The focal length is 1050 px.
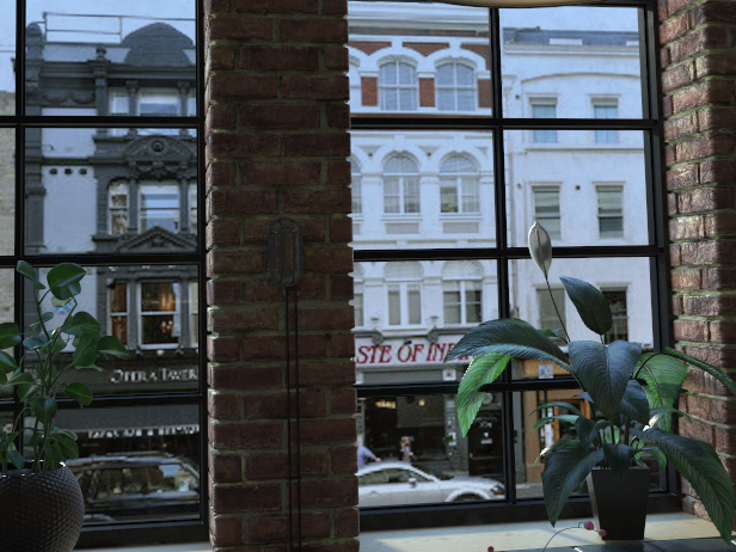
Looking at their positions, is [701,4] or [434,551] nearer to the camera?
[434,551]

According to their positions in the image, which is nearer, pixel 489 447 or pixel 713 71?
pixel 713 71

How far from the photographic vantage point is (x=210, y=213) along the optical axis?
7.73ft

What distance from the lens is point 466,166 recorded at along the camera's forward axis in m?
2.75

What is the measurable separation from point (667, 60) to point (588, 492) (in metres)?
1.15

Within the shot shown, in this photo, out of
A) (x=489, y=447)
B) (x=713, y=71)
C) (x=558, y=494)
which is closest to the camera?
(x=558, y=494)

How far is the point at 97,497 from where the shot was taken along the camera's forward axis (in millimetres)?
2550

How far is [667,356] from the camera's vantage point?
268 centimetres

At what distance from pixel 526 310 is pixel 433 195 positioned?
387mm

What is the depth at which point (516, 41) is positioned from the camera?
2786 mm

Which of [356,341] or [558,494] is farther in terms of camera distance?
[356,341]

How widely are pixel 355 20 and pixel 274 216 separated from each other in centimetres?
65

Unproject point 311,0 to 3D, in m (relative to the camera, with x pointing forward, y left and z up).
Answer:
(2.38, 0.13, 0.63)

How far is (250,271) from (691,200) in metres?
1.15

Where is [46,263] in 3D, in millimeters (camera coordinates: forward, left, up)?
(2503, 770, 30)

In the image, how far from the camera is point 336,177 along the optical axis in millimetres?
2384

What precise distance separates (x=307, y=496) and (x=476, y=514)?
0.53m

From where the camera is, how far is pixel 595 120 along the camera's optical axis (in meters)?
2.79

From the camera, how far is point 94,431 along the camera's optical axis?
2552mm

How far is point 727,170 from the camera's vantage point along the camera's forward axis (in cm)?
258

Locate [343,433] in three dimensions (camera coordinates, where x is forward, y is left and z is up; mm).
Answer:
(2378, 54, -348)

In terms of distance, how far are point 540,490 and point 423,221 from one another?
75 centimetres

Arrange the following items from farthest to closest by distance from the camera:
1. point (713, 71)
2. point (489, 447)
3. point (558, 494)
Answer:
1. point (489, 447)
2. point (713, 71)
3. point (558, 494)
